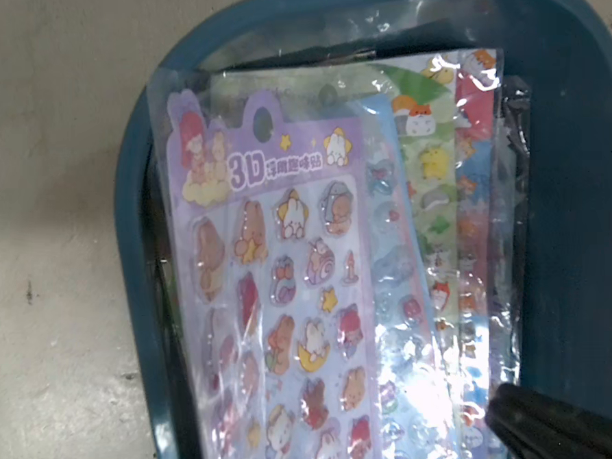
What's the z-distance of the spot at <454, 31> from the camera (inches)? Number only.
6.6
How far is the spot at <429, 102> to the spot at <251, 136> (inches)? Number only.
3.0
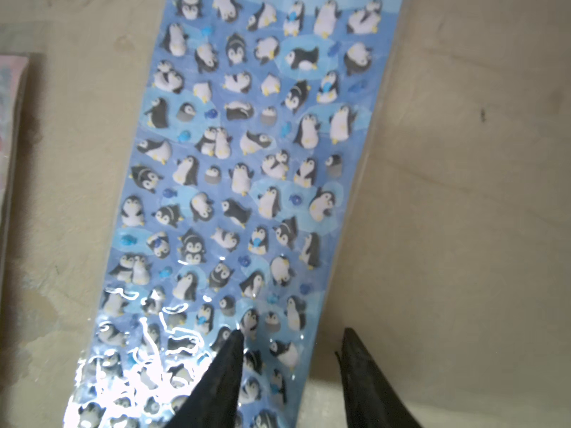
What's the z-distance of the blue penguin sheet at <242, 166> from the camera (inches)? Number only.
3.9
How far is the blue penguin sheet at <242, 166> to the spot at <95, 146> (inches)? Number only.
2.9
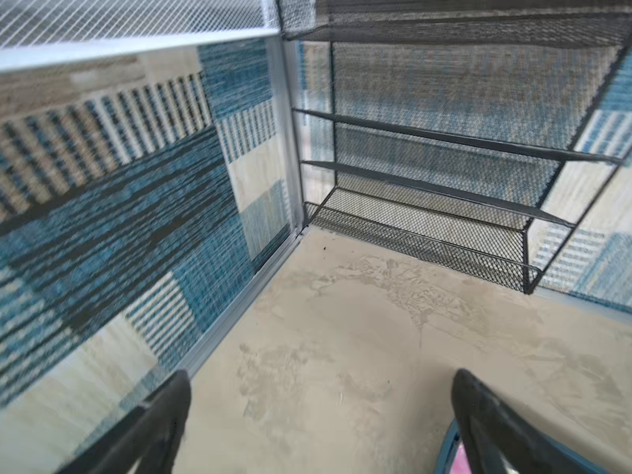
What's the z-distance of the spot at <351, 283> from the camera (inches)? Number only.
18.0
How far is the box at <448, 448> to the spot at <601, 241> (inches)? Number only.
14.0
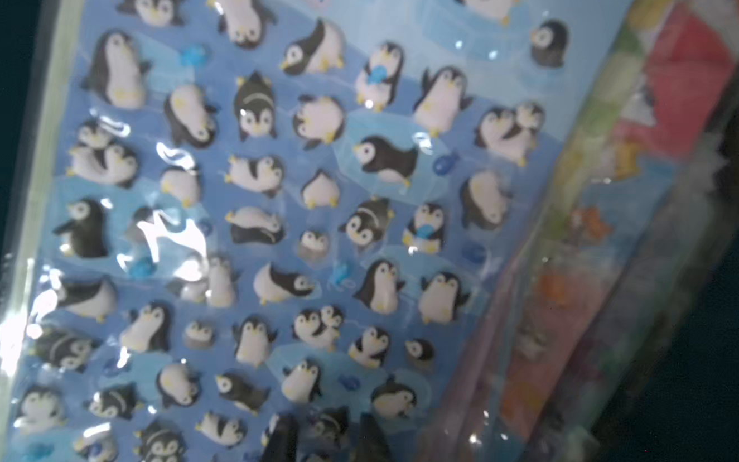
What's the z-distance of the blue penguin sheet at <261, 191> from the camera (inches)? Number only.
3.3
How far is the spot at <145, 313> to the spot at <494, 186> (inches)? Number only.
3.4
